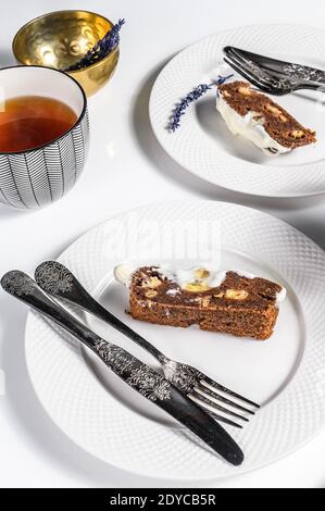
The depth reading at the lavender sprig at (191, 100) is 91.5cm.
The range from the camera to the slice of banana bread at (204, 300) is 76.7cm.
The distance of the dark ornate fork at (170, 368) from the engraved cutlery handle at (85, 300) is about 7.7cm.
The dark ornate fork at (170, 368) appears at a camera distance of 73.9cm.
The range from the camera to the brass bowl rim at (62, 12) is 95.9cm.
